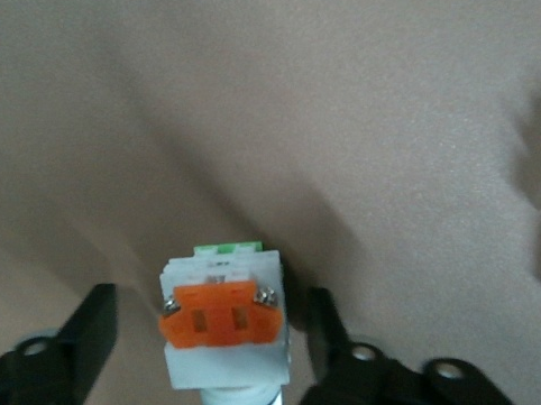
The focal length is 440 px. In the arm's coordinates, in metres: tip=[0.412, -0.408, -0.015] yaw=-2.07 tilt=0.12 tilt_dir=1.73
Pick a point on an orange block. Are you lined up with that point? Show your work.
Orange block: pixel (219, 315)
Going straight down, the gripper lands at: (211, 322)
Offset right in the image ≈ 0.009 m
Offset up in the image ≈ 0.024 m
Image right, in the arm's axes = (cos(yaw), sin(yaw)) = (cos(-2.07), sin(-2.07)) = (-0.479, -0.878)
Image up, in the arm's axes = (-sin(yaw), cos(yaw)) = (0.878, -0.479)
Move = offset right × image right + offset up × image up = 0.009 × (-0.479, -0.878) + 0.024 × (0.878, -0.479) = (0.017, -0.019) m
Target = tip + move = (0.412, -0.408) + (0.017, -0.019) = (0.429, -0.427) m
Length of the move = √(0.017² + (-0.019)²) = 0.025 m
Lined up (within 0.02 m)? 0.025 ≥ 0.02, so no
